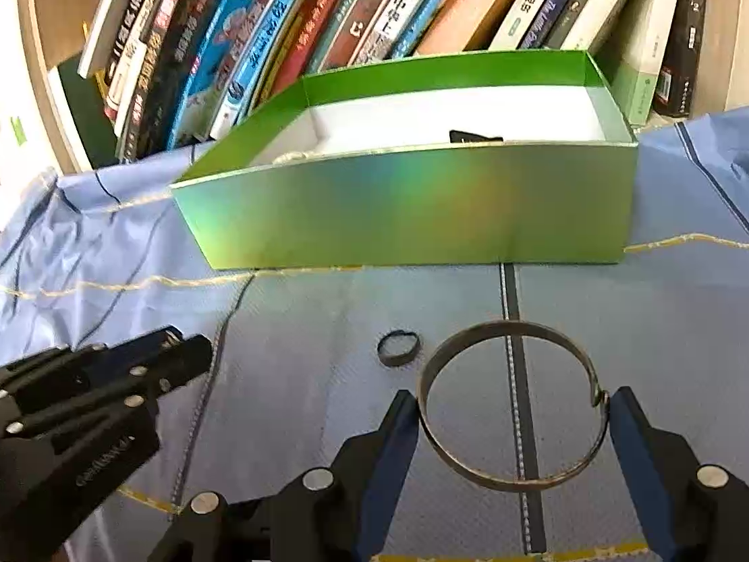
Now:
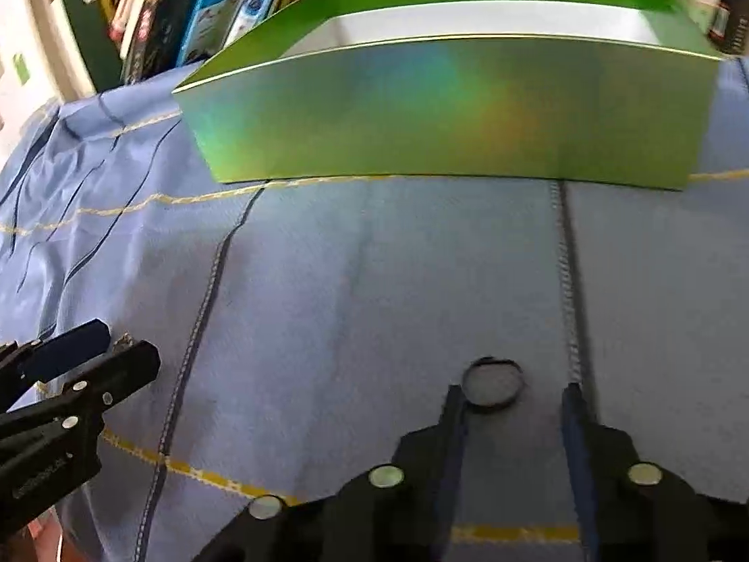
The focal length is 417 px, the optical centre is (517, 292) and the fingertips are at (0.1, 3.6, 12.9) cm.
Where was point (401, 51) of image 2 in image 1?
[365, 162]
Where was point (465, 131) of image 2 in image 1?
[421, 228]
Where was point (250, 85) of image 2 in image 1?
[237, 186]
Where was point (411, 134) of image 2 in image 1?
[376, 232]
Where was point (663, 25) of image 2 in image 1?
[602, 105]
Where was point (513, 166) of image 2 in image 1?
[467, 254]
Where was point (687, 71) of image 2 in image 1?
[611, 161]
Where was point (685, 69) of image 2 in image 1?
[609, 159]
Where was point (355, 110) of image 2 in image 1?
[329, 211]
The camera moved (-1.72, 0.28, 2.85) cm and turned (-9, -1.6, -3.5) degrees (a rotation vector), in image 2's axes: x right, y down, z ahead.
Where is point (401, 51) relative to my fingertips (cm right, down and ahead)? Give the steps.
In image 1: (365, 162)
Lens distortion: too large to triangulate
Depth ≈ 14.0 cm
Right of the camera ≈ -4.6 cm
Down from the camera ≈ -9.5 cm
From the fingertips = (right, down, depth) − fingertips = (-4.6, -9.5, 14.0) − (0.1, 3.6, 12.9) = (-4.7, -13.1, 1.1) cm
If I closed now, would that point be between the fingertips? no
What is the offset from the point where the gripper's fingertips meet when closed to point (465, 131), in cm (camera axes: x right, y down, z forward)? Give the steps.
In image 1: (421, 228)
Lens distortion: small
Corrected for the turn = (421, 228) rotated by (9, 1.6, 3.5) degrees = (436, 154)
Shift in x = 436 − 465 = -29 px
Pixels from centre = 436 − 517 = -81 px
Depth = (focal length × move right − pixels from centre × move ahead) ÷ shift = (417 × (-1.72) − (-81) × 2.85) ÷ (-29) = (-717.24 − (-230.85)) ÷ (-29) = -486.39 ÷ (-29) = 16.8 cm
Right of the camera ≈ -2.3 cm
Down from the camera ≈ -6.9 cm
From the fingertips = (right, down, depth) − fingertips = (-2.3, -6.9, 16.8) − (0.1, 3.6, 12.9) = (-2.4, -10.5, 3.9) cm
If I closed now, would that point be between the fingertips? no
